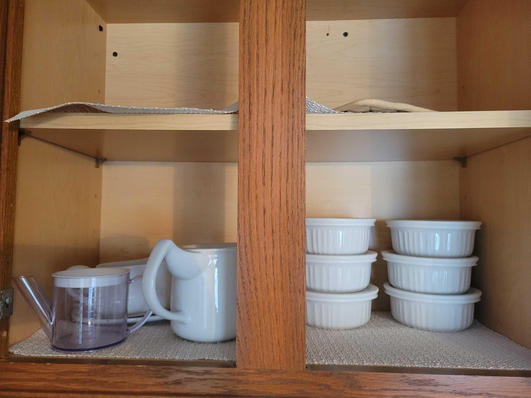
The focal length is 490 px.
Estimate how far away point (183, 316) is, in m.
0.598
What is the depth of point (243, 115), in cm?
53.4
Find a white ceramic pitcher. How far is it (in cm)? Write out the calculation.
Location: (195, 289)
Opposite edges: (168, 239), (221, 340)
Size in the image = sqrt((221 - 168)**2 + (340 - 239)**2) = 114 px
Real size ~ 13.9 cm
Distance from the camera = focal length * real size / size in the image = 490 * 13.9 / 114 = 59.7 cm
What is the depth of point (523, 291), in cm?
60.2
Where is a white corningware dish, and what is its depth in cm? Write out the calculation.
Location: (433, 308)
Opposite edges: (390, 305), (472, 312)
Size in the image = sqrt((472 - 390)**2 + (312 - 305)**2) = 82 px
Real size ~ 11.2 cm
Distance from the camera = focal length * real size / size in the image = 490 * 11.2 / 82 = 66.9 cm
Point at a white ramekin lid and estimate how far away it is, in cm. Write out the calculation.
Location: (434, 297)
Opposite edges: (385, 292), (480, 298)
Size in the image = sqrt((480 - 385)**2 + (298 - 292)**2) = 95 px
Real size ~ 12.9 cm
Distance from the camera = focal length * real size / size in the image = 490 * 12.9 / 95 = 66.5 cm
